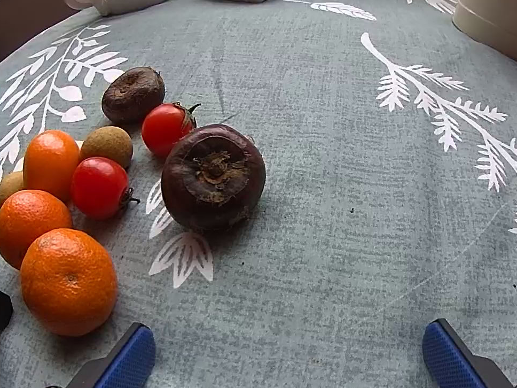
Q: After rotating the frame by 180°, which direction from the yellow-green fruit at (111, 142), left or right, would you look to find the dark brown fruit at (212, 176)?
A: left
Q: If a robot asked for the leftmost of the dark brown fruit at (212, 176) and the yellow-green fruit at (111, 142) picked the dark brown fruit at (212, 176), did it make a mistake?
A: yes
